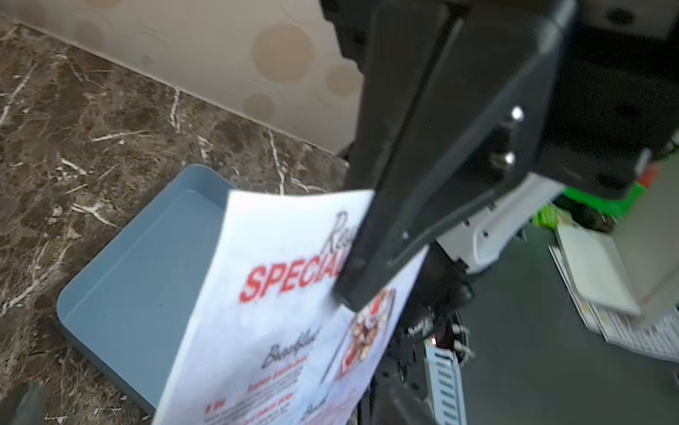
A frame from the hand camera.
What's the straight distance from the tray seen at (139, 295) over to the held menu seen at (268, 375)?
412 mm
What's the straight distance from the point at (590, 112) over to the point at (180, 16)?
685 mm
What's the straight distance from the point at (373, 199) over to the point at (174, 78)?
740 mm
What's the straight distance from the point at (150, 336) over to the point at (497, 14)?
446 mm
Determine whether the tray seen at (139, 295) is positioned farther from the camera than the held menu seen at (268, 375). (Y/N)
Y
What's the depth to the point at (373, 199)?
129 mm
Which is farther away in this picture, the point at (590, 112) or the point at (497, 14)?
the point at (590, 112)
